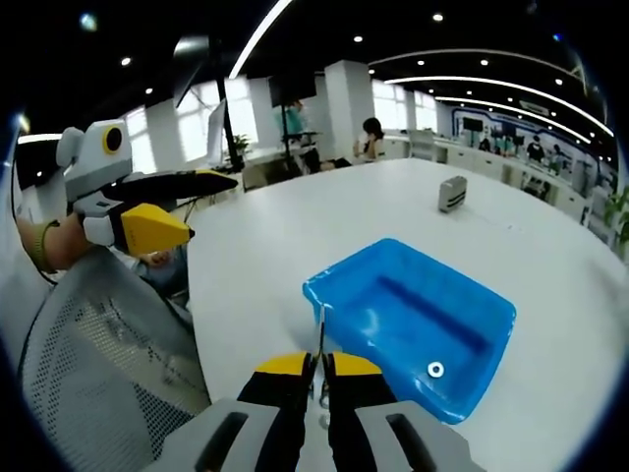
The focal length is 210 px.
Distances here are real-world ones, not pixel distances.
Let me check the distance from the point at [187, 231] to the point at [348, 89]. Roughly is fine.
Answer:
Estimated: 4.14 m.
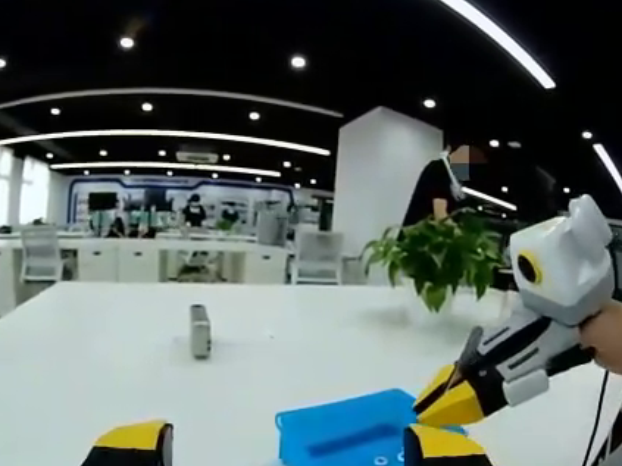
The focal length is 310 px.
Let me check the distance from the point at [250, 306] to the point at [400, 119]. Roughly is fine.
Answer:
Estimated: 3.23 m.
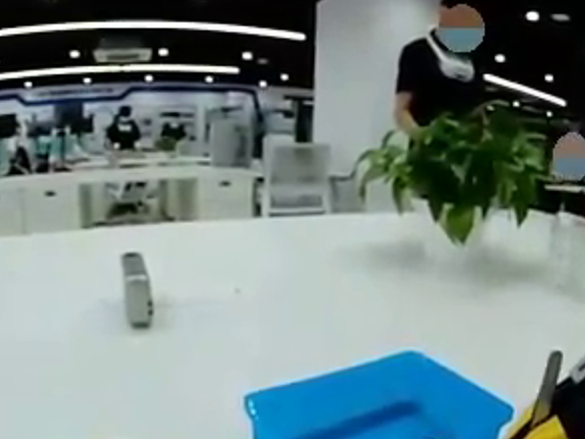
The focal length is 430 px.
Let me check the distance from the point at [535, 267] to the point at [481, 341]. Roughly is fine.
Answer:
Estimated: 0.45 m.
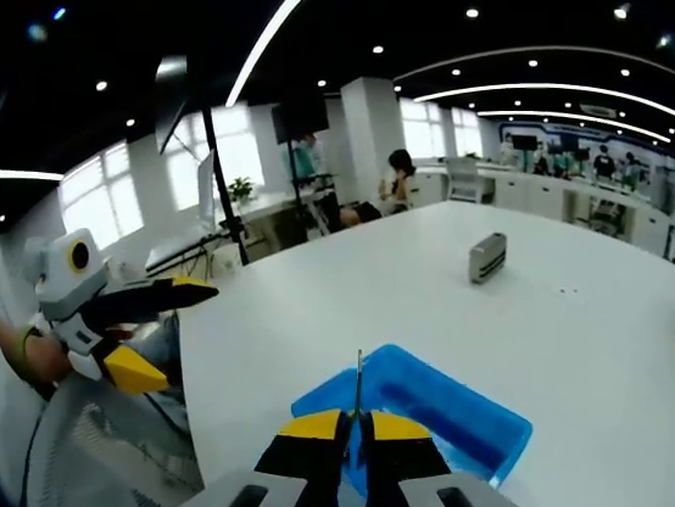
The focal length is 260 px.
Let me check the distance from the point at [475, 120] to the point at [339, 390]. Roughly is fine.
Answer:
Estimated: 7.98 m.
